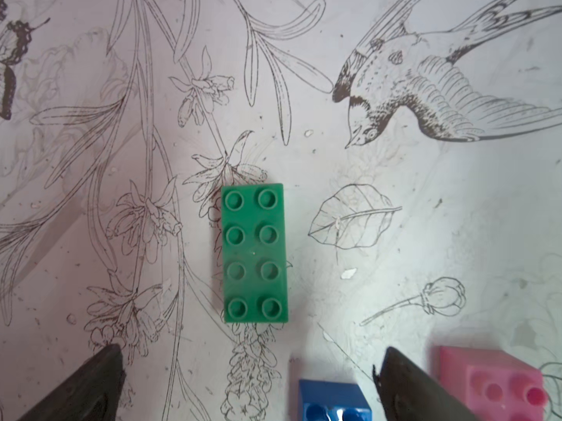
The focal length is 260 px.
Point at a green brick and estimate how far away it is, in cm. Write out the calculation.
Location: (254, 252)
Opposite edges: (222, 254), (285, 253)
Size in the image = sqrt((285 - 222)^2 + (254 - 253)^2) = 63 px
Actual size ≈ 3.1 cm
Distance = focal length * actual size / size in the image = 260 * 3.1 / 63 = 12.8 cm
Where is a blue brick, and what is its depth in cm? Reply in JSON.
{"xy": [334, 413], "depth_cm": 12.1}
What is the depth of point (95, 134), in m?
0.160
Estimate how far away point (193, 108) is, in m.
0.155
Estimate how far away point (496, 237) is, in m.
0.136
